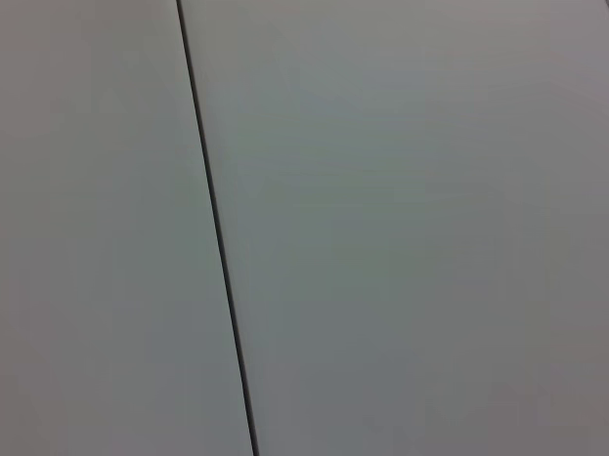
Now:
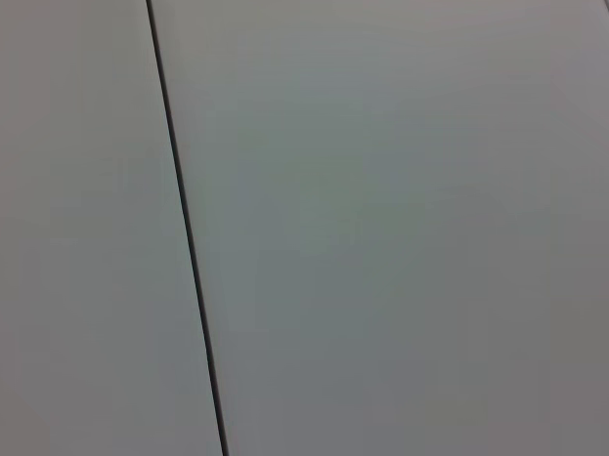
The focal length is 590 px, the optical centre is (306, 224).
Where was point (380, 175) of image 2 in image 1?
[411, 214]
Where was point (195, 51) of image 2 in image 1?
[232, 98]
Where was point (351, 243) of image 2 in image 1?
[383, 281]
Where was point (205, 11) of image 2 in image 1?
[241, 60]
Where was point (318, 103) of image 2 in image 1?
[349, 145]
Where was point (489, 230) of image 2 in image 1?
[519, 269]
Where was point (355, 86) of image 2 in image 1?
[384, 129]
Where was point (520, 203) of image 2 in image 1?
[550, 242]
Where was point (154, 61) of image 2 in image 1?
[194, 108]
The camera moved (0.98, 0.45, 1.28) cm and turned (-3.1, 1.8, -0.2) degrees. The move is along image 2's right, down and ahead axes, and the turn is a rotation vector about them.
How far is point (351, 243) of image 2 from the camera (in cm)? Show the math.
Same point in image 1: (383, 281)
Lens distortion: small
Corrected for the turn = (383, 281) rotated by (3.1, -1.8, 0.2) degrees = (364, 249)
Shift in x = 364 - 351 = 13 px
Pixels from centre = 364 - 306 = 58 px
Depth = (focal length * move right - pixels from centre * move ahead) / shift = (590 * 0.98 - 58 * 1.28) / 13 = (578.2 - 74.24) / 13 = 503.96 / 13 = 38.8 cm
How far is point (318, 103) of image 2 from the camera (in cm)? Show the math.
Same point in image 1: (349, 145)
Lens distortion: small
Corrected for the turn = (349, 145) rotated by (3.1, -1.8, 0.2) degrees = (331, 113)
Shift in x = 331 - 318 = 13 px
Pixels from centre = 331 - 306 = 25 px
Depth = (focal length * move right - pixels from centre * move ahead) / shift = (590 * 0.98 - 25 * 1.28) / 13 = (578.2 - 32) / 13 = 546.2 / 13 = 42.0 cm
